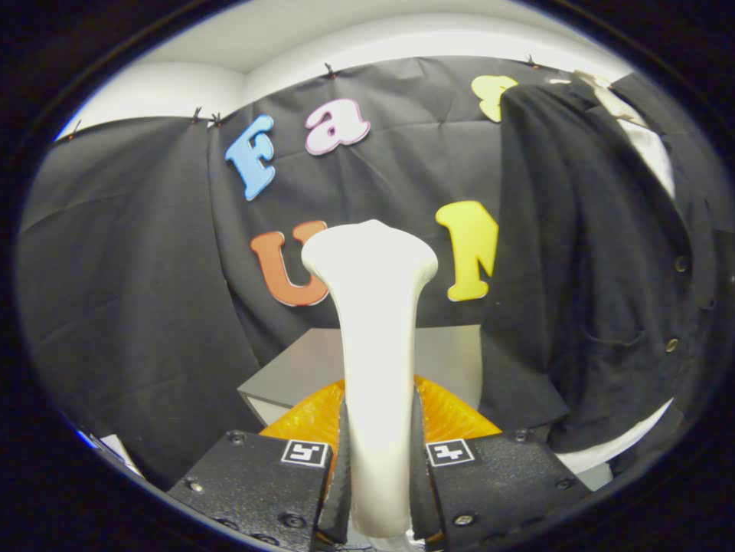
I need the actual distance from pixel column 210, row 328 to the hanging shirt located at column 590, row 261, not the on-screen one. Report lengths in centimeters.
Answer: Estimated: 96.6 cm.
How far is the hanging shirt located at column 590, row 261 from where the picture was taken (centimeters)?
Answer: Estimated at 17.6 cm.
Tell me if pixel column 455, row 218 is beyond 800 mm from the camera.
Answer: no
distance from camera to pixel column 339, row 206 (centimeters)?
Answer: About 68.0 cm from the camera.
